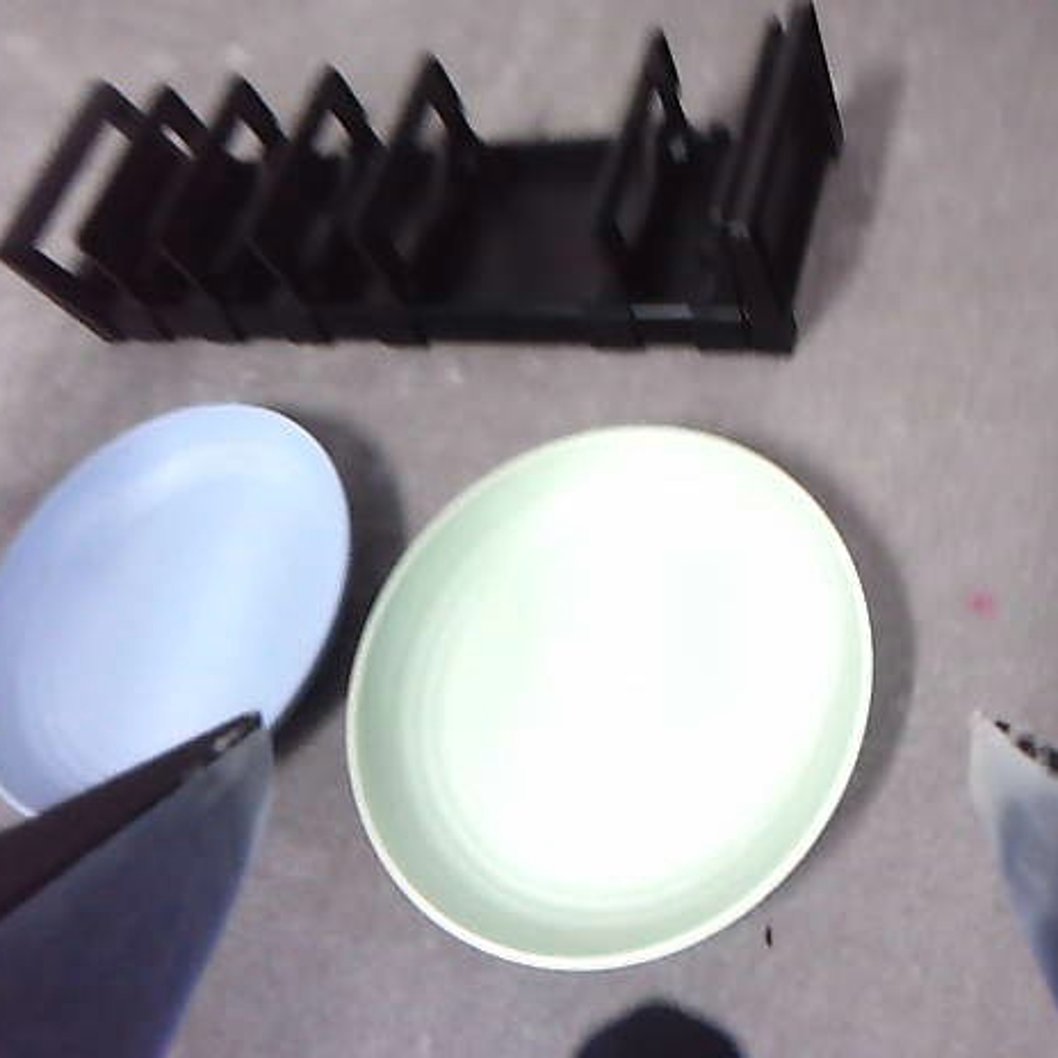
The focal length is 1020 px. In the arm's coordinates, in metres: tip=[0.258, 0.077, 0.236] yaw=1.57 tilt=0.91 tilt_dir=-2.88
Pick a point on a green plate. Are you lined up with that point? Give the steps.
Green plate: pixel (609, 687)
Where the gripper would land if lowered vertically: (869, 953)
Gap right in the image ≈ -0.087 m
Gap up in the image ≈ 0.096 m
Image right, in the arm's axes = (cos(yaw), sin(yaw)) = (cos(1.57), sin(1.57)) = (0.001, 1.000)
Image up, in the arm's axes = (-sin(yaw), cos(yaw)) = (-1.000, 0.001)
Move = gap right * image right + gap up * image up = -0.087 * (0.001, 1.000) + 0.096 * (-1.000, 0.001) = (-0.096, -0.087) m
New position = tip + move = (0.258, 0.077) + (-0.096, -0.087) = (0.162, -0.010) m
Distance to move = sqrt((-0.096)^2 + (-0.087)^2) = 0.130 m
Lined up (within 0.02 m)? 0.130 >= 0.02, so no
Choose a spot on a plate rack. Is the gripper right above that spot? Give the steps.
Plate rack: pixel (425, 206)
Where the gripper would land if lowered vertically: (869, 953)
Gap right in the image ≈ -0.179 m
Gap up in the image ≈ 0.349 m
Image right, in the arm's axes = (cos(yaw), sin(yaw)) = (cos(1.57), sin(1.57)) = (0.001, 1.000)
Image up, in the arm's axes = (-sin(yaw), cos(yaw)) = (-1.000, 0.001)
Move = gap right * image right + gap up * image up = -0.179 * (0.001, 1.000) + 0.349 * (-1.000, 0.001) = (-0.349, -0.179) m
New position = tip + move = (0.258, 0.077) + (-0.349, -0.179) = (-0.091, -0.102) m
Distance to move = sqrt((-0.349)^2 + (-0.179)^2) = 0.392 m
Lined up (within 0.02 m)? 0.392 >= 0.02, so no
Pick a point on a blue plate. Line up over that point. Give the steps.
Blue plate: pixel (156, 589)
Where the gripper would land if lowered vertically: (869, 953)
Gap right in the image ≈ -0.315 m
Gap up in the image ≈ 0.171 m
Image right, in the arm's axes = (cos(yaw), sin(yaw)) = (cos(1.57), sin(1.57)) = (0.001, 1.000)
Image up, in the arm's axes = (-sin(yaw), cos(yaw)) = (-1.000, 0.001)
Move = gap right * image right + gap up * image up = -0.315 * (0.001, 1.000) + 0.171 * (-1.000, 0.001) = (-0.171, -0.315) m
New position = tip + move = (0.258, 0.077) + (-0.171, -0.315) = (0.087, -0.238) m
Distance to move = sqrt((-0.171)^2 + (-0.315)^2) = 0.358 m
Lined up already (within 0.02 m)? 0.358 >= 0.02, so no
